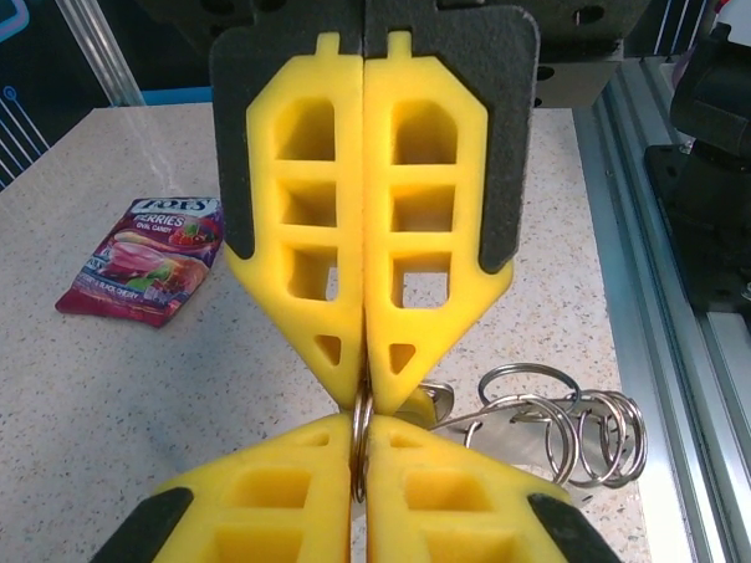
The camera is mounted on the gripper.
In 3D, how far are the fingertips from the metal rail near 667,254? Tell me briefly.
Close to 15.1 inches.
